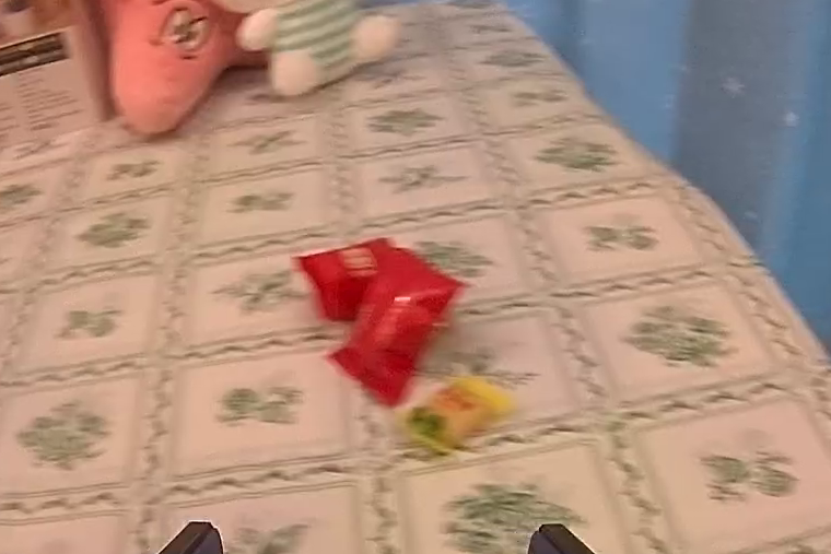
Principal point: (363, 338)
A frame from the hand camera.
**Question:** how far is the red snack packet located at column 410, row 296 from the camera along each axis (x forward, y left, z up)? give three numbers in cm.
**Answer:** (36.4, -1.6, 2.1)

